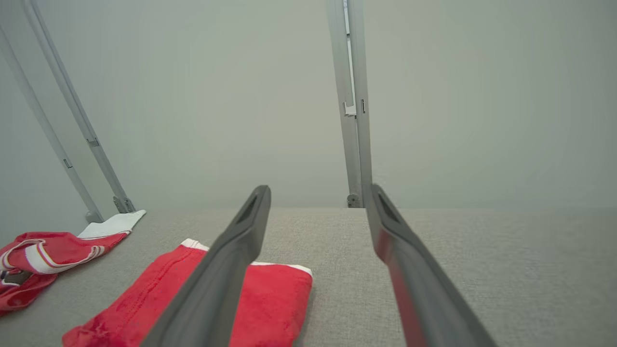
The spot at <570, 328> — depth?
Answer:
~7.0 inches
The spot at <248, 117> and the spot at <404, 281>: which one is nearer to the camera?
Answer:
the spot at <404, 281>
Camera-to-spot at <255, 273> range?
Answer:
~9.1 inches
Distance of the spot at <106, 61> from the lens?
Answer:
~29.9 inches
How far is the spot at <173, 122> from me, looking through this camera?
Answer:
~30.8 inches
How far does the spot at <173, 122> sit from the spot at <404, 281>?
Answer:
~34.8 inches
